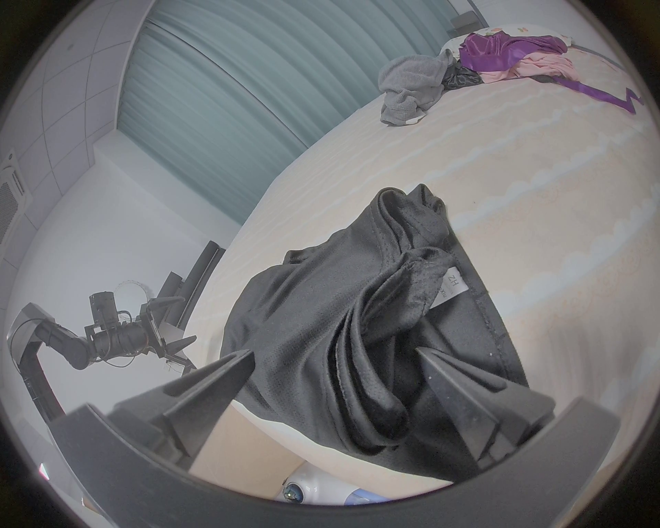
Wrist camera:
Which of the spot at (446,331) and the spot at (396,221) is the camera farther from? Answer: Between the spot at (446,331) and the spot at (396,221), the one lying at greater depth is the spot at (396,221).
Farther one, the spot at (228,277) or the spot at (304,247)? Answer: Comparing the spot at (228,277) with the spot at (304,247), the object at greater depth is the spot at (228,277).
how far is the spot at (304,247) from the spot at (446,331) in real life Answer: The direct distance between the spot at (446,331) and the spot at (304,247) works out to 0.224 m.
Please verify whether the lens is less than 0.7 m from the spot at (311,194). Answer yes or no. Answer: Yes.
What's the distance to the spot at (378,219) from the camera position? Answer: The depth of the spot at (378,219) is 0.123 m.
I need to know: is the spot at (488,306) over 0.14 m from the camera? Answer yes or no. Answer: No.
